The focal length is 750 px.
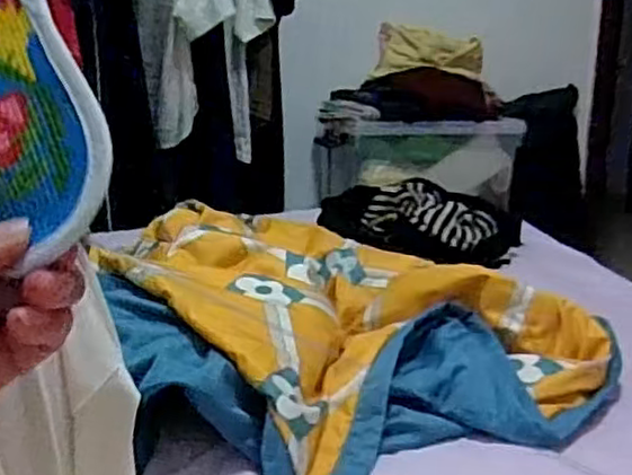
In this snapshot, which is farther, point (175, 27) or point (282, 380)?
point (175, 27)

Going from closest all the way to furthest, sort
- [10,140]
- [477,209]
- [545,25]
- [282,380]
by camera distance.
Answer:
[10,140], [282,380], [477,209], [545,25]

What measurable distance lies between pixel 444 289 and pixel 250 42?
1.041 m

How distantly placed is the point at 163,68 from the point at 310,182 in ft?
2.687

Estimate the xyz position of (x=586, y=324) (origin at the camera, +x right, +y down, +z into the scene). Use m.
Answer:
(0.344, 0.110, 0.973)

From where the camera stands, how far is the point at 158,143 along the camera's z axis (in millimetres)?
1880

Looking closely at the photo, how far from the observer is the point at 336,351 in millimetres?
991

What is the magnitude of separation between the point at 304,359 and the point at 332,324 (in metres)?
0.110

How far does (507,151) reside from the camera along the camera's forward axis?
2.032 metres

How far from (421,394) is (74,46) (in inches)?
49.44

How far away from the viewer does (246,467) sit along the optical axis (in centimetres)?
82.3

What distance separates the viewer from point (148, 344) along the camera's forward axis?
2.690 feet

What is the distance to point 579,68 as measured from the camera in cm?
242.2

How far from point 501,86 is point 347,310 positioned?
5.237 feet

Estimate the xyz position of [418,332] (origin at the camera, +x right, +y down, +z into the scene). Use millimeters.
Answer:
(126, 116, 933)

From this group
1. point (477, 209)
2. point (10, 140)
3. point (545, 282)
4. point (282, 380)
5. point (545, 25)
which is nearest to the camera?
point (10, 140)

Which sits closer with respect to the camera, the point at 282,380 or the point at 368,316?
the point at 282,380

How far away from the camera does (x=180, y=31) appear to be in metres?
1.791

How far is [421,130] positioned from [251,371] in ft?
4.228

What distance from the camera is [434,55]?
2.180 m

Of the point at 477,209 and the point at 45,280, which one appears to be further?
the point at 477,209

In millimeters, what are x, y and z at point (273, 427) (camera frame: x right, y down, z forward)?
(-45, 197, 784)

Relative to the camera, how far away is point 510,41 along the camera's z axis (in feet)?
7.977
